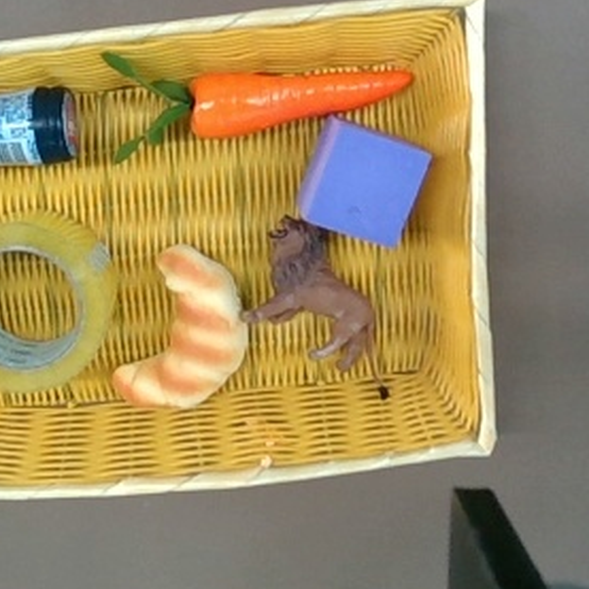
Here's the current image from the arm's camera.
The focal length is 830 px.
(1) If this image were shown on a transparent display and viewed from its front, is the tape near (x=7, y=362) to the left or right of the croissant near (x=207, y=351)?
Solution: left
(2) If a line-scan sensor read this frame column by column starting from the left edge, which would it capture first, the croissant near (x=207, y=351) or the purple block near (x=362, y=181)?
Solution: the croissant
(3) Should a centred tool travel away from or towards the left side of the frame to grab the tape near (x=7, y=362)?
Solution: towards
(4) With y measured upward from the image's bottom edge, is the y of the purple block near (x=362, y=181) less than the y of the croissant near (x=207, y=351)?
Solution: no
